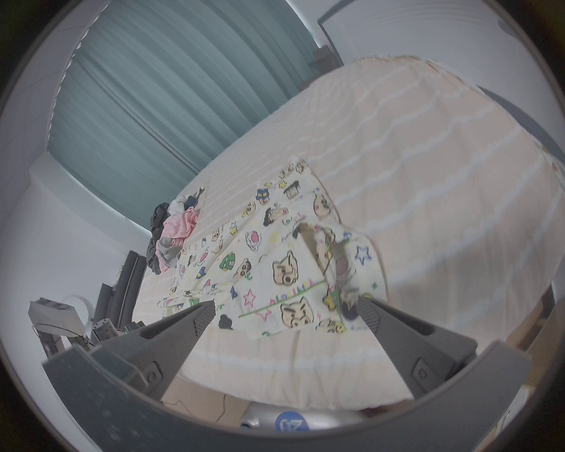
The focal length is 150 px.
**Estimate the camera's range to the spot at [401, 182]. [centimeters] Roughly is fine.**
19 cm.

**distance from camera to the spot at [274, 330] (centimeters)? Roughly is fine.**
About 18 cm from the camera.

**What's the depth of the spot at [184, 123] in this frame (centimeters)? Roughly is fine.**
That's 116 cm.

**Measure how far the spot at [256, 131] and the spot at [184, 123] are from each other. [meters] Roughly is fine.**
0.92 m

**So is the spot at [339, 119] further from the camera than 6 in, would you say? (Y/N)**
Y

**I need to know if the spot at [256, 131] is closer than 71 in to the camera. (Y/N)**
Y

